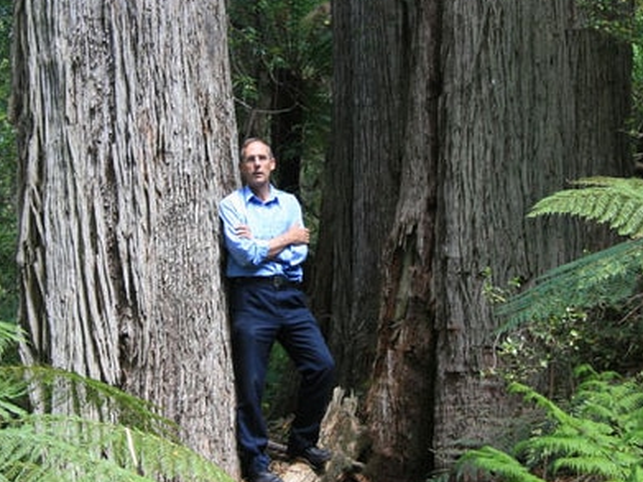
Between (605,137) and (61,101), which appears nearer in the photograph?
(61,101)

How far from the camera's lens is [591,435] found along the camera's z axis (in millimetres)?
2889

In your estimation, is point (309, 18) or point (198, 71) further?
point (309, 18)

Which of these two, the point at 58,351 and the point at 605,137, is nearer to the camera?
the point at 58,351

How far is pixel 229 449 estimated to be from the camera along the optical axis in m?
5.21

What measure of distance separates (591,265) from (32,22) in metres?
3.26

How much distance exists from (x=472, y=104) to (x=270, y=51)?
3684 millimetres

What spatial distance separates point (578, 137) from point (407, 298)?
1.34 metres

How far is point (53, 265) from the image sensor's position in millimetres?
4678

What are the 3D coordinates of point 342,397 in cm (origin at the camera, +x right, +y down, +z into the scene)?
(13, 94, 616)

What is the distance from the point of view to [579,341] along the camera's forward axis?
18.0ft

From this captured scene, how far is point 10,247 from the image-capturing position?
32.9ft

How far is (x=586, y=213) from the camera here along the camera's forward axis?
4341 millimetres

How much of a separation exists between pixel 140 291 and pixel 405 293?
1883 mm

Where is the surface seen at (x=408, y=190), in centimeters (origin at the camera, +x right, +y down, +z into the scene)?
(52, -31, 619)

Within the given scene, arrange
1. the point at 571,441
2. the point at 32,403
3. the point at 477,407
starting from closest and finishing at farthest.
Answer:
the point at 571,441 → the point at 32,403 → the point at 477,407

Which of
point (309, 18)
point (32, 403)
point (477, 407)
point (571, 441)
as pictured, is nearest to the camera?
point (571, 441)

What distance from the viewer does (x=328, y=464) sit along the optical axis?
5.72 meters

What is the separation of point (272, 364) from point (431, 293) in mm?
5053

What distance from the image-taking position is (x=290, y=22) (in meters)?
9.21

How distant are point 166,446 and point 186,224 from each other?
127cm

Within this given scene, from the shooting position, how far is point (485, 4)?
5.92 m

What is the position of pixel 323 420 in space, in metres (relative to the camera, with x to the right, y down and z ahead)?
(0.01, 1.06, 6.03)
